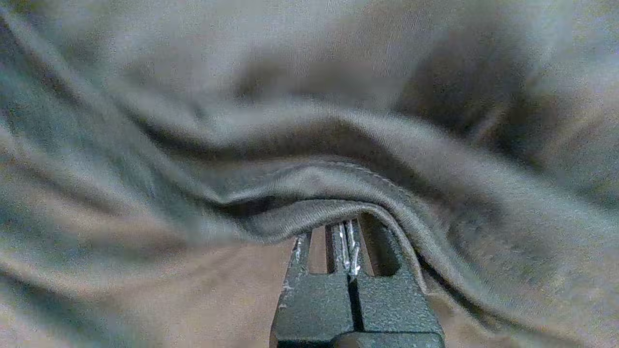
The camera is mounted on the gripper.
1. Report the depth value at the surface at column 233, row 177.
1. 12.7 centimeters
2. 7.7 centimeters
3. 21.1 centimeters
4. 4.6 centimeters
1.
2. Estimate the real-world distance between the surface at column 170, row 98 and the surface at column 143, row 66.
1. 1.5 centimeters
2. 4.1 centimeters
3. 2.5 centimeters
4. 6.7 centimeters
1.
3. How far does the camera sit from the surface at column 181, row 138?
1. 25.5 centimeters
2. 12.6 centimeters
2.
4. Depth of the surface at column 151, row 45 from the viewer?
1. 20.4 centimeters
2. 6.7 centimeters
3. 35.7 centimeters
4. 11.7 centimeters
4.
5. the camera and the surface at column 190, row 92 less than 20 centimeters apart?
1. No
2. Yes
2.
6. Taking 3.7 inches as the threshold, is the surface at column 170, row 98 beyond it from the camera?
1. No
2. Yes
2.
